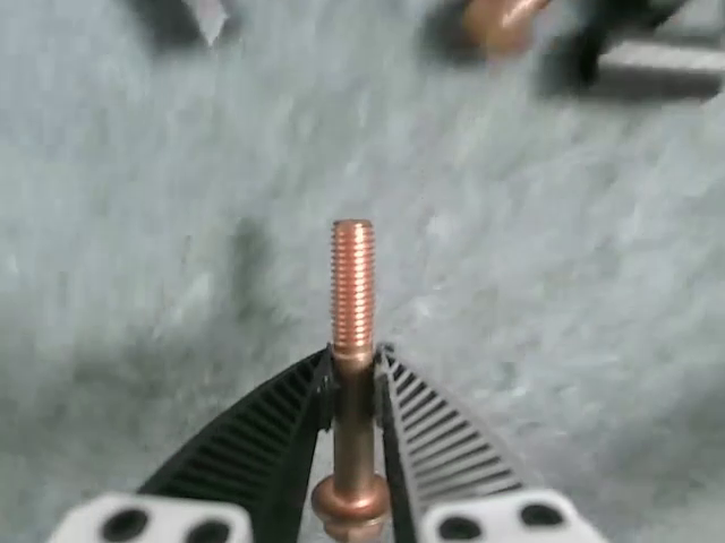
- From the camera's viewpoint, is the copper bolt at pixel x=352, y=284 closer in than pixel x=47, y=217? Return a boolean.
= True
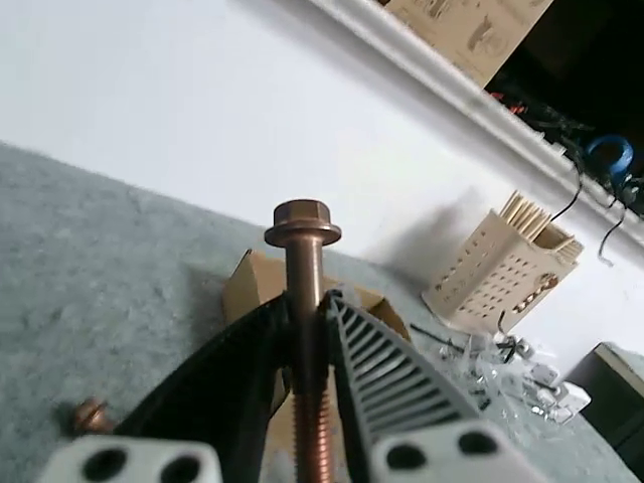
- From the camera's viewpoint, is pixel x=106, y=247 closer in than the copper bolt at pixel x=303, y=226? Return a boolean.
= False
